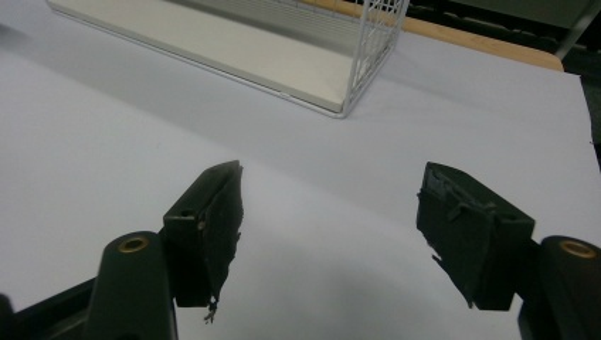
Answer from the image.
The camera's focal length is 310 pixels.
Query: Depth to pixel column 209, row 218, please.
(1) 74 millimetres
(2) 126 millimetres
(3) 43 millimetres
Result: 1
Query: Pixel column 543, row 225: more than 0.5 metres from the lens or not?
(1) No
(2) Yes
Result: 1
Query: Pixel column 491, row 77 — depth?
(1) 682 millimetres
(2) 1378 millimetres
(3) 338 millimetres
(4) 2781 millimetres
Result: 3
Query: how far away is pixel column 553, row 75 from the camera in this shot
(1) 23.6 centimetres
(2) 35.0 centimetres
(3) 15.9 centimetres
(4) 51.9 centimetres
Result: 2
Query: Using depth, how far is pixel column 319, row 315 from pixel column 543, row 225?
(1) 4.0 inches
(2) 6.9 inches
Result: 2
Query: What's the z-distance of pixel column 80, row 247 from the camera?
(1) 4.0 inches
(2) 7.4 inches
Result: 2
